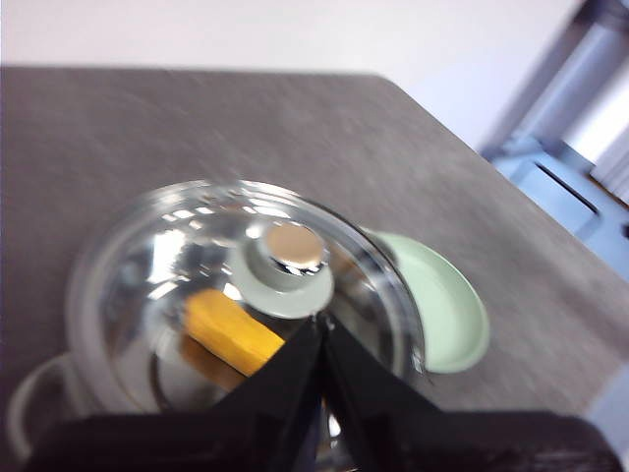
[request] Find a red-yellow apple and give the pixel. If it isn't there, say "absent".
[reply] absent
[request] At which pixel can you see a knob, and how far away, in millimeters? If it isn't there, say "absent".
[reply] <287, 258>, 260 mm
